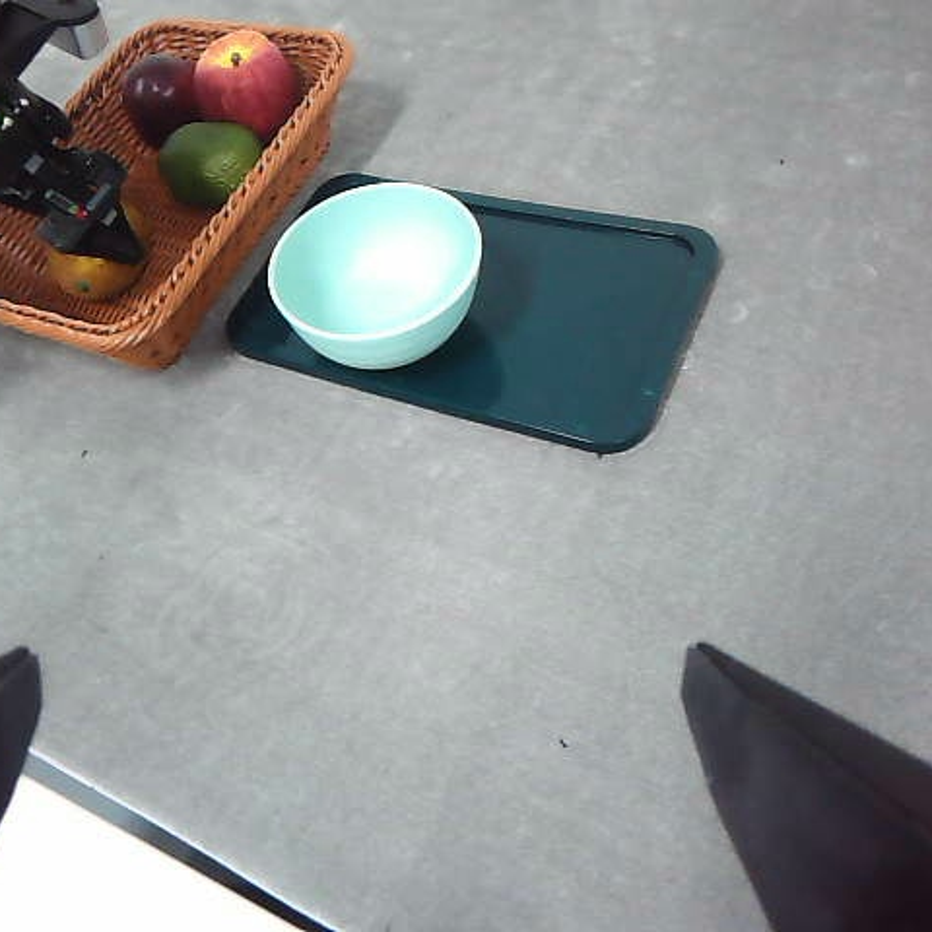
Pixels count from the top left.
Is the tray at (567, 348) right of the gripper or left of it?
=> right
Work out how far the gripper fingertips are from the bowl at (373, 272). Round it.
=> ~17 in
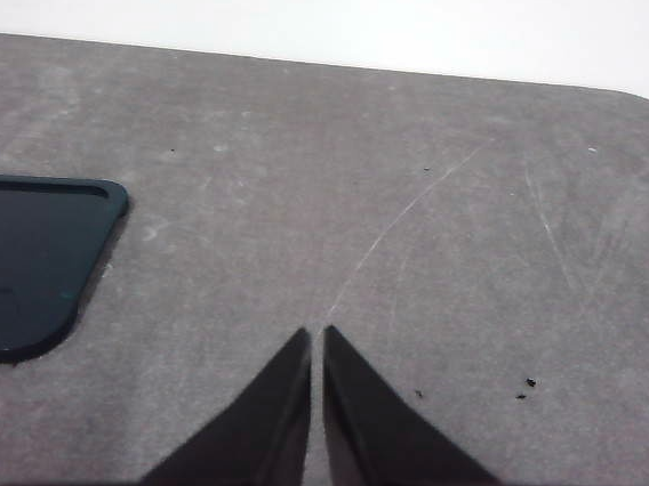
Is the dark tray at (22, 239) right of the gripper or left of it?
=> left
